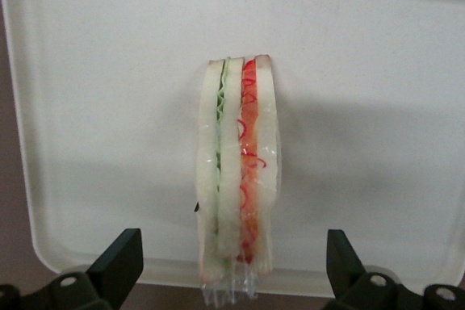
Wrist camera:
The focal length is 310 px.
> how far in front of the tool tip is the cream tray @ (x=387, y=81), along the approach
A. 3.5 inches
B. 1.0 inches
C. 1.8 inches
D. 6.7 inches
A. 3.5 inches
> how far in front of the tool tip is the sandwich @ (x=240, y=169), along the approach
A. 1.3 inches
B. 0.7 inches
B. 0.7 inches
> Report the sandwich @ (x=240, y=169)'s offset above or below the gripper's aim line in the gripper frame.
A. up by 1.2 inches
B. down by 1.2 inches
A. up by 1.2 inches
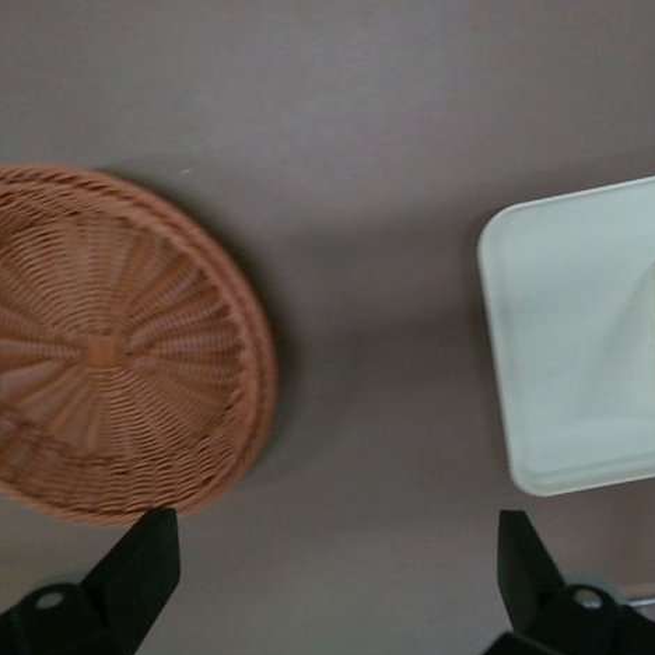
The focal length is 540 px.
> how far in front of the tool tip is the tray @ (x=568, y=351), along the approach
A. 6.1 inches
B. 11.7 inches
B. 11.7 inches
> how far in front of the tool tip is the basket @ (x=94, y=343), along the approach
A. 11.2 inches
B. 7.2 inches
A. 11.2 inches
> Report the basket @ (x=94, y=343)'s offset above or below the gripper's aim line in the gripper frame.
Up by 0.2 inches.
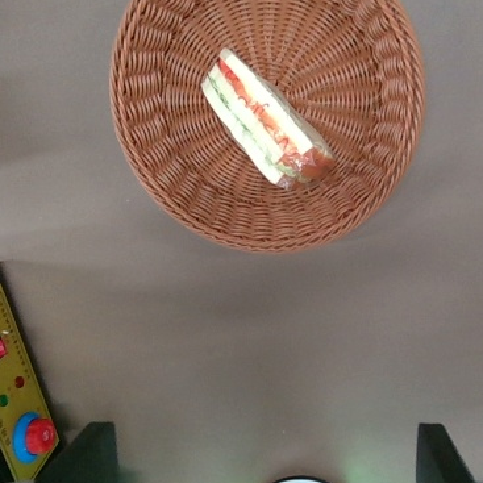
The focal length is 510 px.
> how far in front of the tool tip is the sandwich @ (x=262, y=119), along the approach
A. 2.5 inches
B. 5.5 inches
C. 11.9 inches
C. 11.9 inches
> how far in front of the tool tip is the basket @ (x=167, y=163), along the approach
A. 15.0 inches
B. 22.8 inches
A. 15.0 inches
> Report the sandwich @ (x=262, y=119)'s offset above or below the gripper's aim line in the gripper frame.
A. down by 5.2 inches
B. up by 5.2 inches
B. up by 5.2 inches
